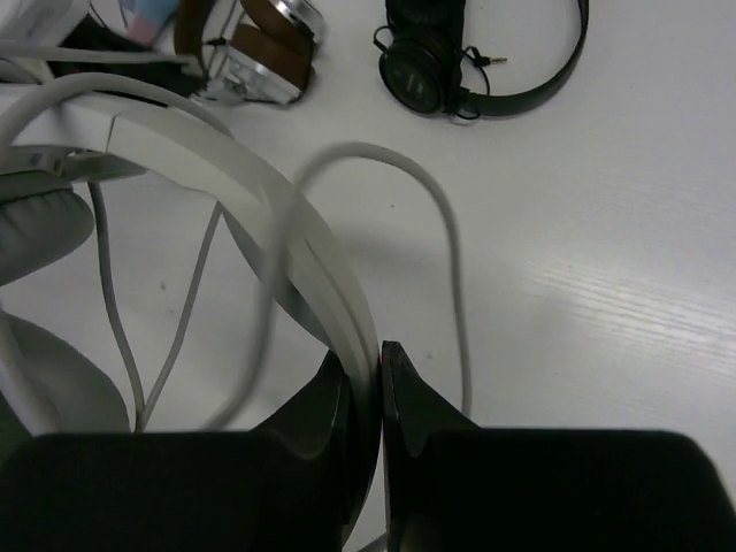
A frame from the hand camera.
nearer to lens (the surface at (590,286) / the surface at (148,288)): surface at (590,286)
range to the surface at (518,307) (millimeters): 379
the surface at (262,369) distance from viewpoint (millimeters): 467
